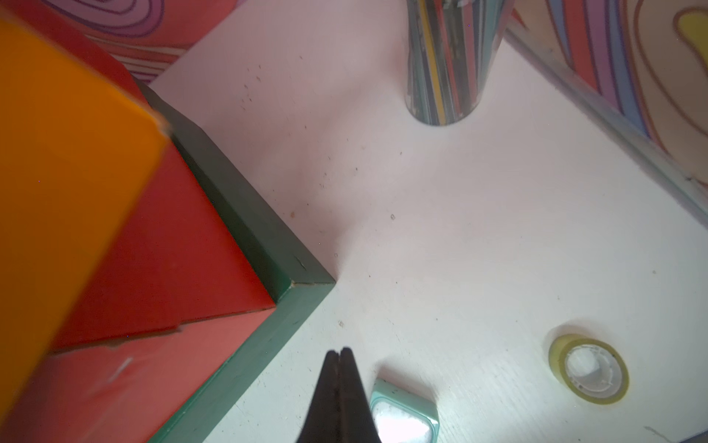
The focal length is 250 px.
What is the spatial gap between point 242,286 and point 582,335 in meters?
0.283

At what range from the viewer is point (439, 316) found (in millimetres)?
247

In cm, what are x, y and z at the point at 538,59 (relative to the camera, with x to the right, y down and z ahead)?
(21.9, -16.9, 27.9)

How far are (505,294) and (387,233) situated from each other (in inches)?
4.91

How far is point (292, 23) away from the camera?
0.384m

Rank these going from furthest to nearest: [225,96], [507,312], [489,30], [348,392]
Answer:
[225,96]
[507,312]
[489,30]
[348,392]

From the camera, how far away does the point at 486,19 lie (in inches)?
6.76

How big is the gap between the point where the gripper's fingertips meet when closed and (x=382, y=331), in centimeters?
17.7

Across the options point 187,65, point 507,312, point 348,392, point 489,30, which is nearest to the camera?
point 348,392

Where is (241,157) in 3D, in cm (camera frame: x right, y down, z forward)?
(-14.7, -8.5, 35.5)

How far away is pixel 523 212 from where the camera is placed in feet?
0.810

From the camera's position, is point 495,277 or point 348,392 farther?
point 495,277

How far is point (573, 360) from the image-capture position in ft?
0.708

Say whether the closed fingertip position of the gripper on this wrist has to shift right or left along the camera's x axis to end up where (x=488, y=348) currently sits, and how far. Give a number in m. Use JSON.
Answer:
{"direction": "right", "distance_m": 0.134}

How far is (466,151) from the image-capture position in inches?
10.76

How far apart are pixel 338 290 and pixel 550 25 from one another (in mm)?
371

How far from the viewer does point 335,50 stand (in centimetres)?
34.9

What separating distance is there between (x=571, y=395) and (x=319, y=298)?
232 mm

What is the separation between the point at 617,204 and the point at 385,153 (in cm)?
22.3

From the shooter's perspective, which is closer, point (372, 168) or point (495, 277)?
point (495, 277)

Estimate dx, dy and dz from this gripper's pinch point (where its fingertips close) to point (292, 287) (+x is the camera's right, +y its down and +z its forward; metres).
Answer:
(-0.035, -0.010, 0.068)

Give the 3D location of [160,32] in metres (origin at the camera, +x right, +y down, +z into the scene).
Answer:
(-0.331, -0.317, 0.447)

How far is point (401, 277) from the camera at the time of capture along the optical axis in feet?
0.866

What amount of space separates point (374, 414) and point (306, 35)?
454 mm

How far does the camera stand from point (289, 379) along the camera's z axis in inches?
10.73

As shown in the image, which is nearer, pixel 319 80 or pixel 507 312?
pixel 507 312

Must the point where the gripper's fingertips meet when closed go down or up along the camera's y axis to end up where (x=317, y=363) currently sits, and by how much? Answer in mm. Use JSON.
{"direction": "down", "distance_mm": 93}
